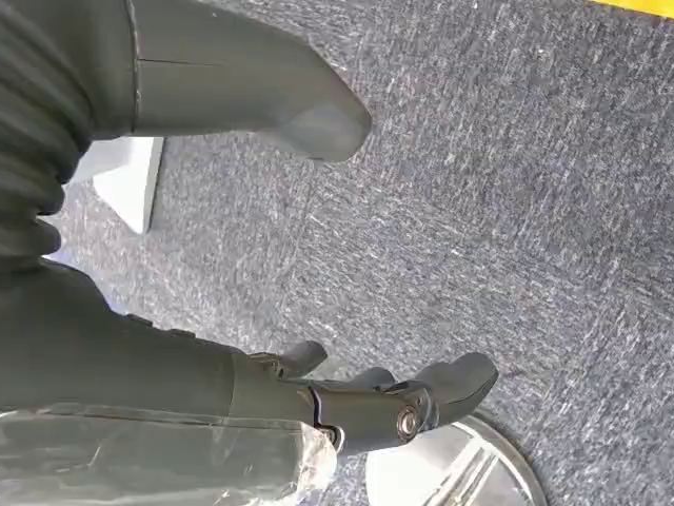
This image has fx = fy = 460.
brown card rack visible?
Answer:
nope
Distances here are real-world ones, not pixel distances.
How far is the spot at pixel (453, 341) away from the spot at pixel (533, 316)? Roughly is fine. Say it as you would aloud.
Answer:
one hundred eleven millimetres
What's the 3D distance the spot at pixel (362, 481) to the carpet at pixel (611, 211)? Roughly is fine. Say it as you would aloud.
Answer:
five hundred fifty-six millimetres
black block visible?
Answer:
nope
